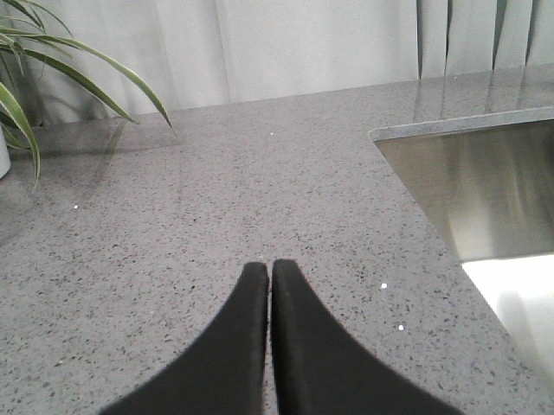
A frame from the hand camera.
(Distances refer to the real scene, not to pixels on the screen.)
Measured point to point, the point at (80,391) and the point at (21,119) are nine inches apart.
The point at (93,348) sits nine inches from the camera.
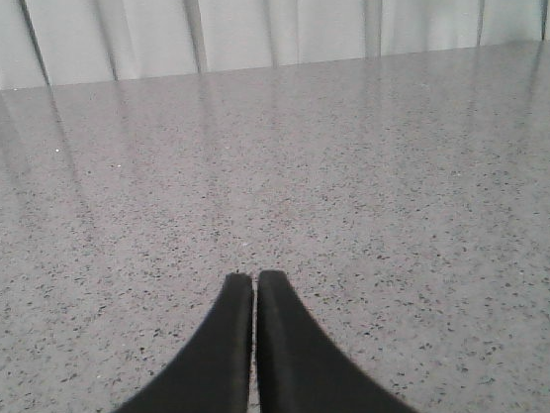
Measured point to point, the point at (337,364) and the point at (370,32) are twenty-seven inches apart.
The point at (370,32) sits twenty-eight inches from the camera.
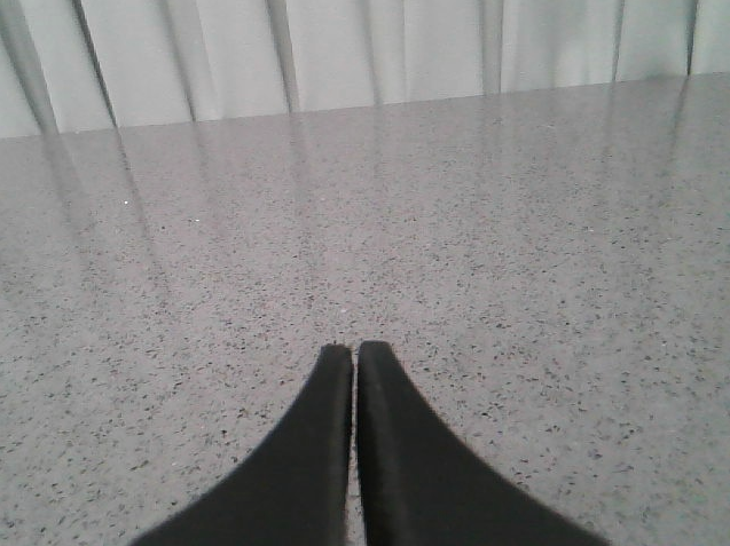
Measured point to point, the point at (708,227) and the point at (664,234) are one inch apart.
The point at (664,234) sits fourteen inches from the camera.
